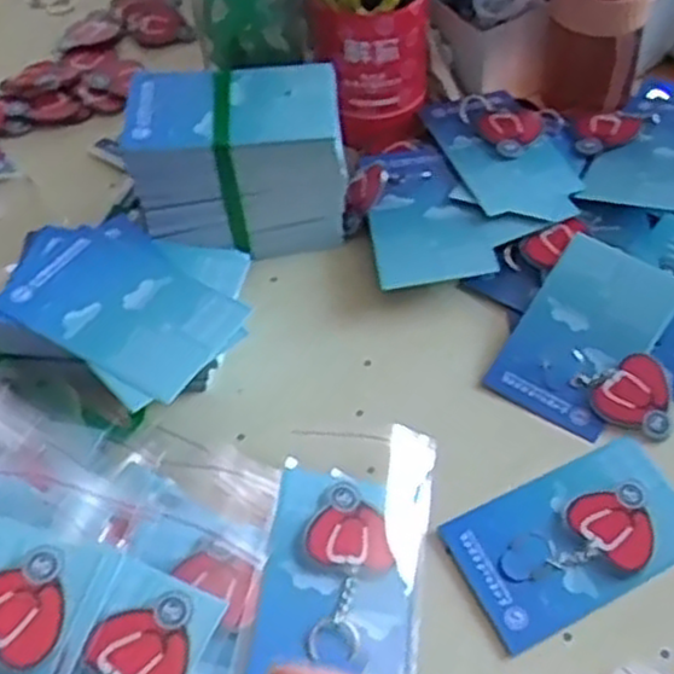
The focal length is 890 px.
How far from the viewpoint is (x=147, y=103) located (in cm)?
58.9

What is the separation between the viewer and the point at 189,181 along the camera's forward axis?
0.584m

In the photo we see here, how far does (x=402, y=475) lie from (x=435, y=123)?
1.017ft

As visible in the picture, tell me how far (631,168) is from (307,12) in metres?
0.267

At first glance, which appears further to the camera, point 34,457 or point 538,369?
point 538,369

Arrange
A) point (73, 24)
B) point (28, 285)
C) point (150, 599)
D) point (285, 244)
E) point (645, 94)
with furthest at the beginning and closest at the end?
point (73, 24), point (645, 94), point (285, 244), point (28, 285), point (150, 599)

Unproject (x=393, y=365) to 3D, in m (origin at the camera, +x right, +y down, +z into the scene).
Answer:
(0.037, 0.018, 0.587)

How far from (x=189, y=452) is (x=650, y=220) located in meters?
0.362

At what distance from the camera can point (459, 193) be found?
651 millimetres

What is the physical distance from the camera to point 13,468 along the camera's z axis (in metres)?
0.486

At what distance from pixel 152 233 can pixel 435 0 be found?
30.8cm

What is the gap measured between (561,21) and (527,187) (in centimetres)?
15.5

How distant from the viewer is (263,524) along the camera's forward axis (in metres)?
0.507

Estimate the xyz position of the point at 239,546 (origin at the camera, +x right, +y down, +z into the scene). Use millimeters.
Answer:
(-49, 106, 470)

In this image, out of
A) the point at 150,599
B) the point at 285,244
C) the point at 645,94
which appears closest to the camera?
the point at 150,599

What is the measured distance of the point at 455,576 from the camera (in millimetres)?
493

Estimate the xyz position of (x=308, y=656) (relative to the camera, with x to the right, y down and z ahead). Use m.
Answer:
(-0.013, 0.157, 0.454)

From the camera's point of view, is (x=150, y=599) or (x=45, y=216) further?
(x=45, y=216)

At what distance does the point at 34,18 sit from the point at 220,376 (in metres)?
0.488

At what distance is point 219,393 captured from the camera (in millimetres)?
580

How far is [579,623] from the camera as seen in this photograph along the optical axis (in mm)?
473

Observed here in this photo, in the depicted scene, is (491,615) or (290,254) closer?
(491,615)

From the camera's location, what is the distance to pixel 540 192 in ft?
2.116
